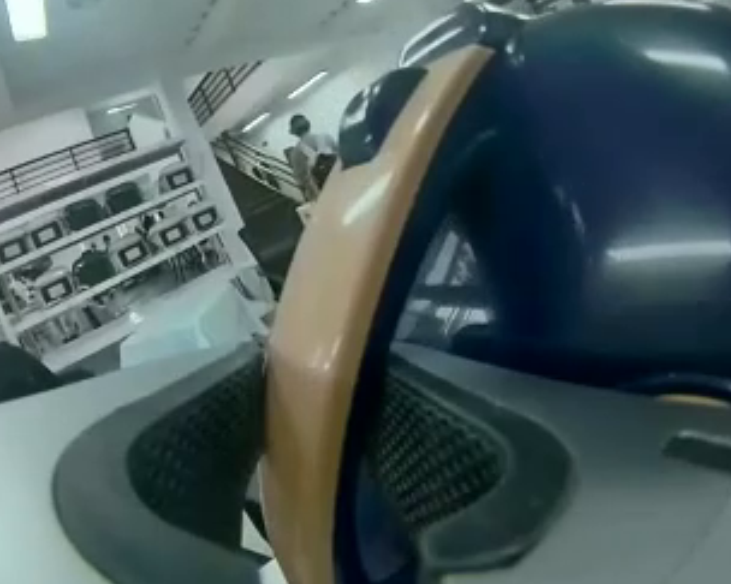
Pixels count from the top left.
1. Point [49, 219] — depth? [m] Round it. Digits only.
2.1
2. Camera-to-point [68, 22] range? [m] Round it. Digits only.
1.5
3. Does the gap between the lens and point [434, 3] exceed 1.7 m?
yes
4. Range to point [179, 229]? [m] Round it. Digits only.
2.8
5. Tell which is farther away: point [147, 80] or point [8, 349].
point [147, 80]
